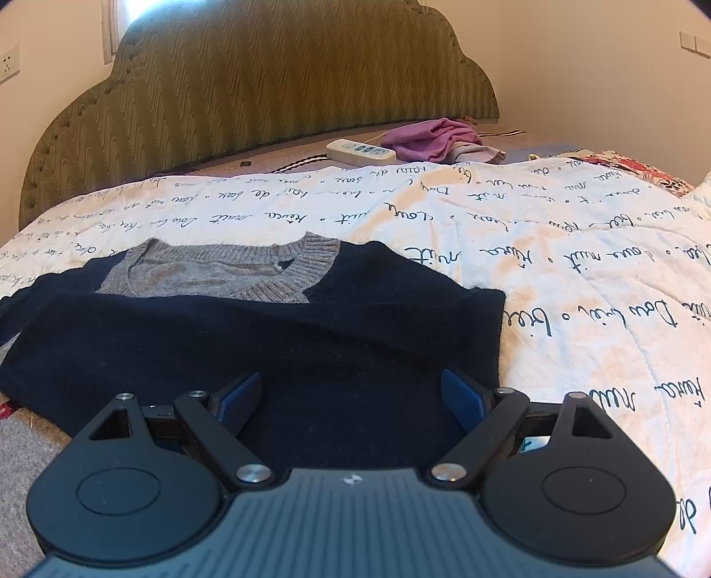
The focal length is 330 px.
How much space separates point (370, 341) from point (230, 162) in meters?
0.86

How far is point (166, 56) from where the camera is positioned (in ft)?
1.95

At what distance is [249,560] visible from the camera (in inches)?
1.37

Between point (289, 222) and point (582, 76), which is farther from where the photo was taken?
point (582, 76)

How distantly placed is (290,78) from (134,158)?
51.2 centimetres

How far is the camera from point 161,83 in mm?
627

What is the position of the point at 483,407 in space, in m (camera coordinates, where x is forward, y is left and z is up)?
(0.090, -0.039, -0.033)

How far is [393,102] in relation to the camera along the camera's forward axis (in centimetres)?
109.6

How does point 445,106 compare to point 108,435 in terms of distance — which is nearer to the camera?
point 108,435

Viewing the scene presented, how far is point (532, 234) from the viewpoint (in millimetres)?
243

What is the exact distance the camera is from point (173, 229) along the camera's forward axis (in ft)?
0.99

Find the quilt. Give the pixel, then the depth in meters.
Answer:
(555, 249), 0.223 meters

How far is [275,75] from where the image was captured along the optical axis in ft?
2.64

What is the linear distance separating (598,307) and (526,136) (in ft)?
3.93

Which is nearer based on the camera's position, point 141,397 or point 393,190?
point 141,397

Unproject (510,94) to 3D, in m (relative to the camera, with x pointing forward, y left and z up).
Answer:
(1.390, -0.847, 1.089)

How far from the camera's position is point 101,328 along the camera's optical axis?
0.15m

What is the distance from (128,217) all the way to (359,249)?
1.095 feet
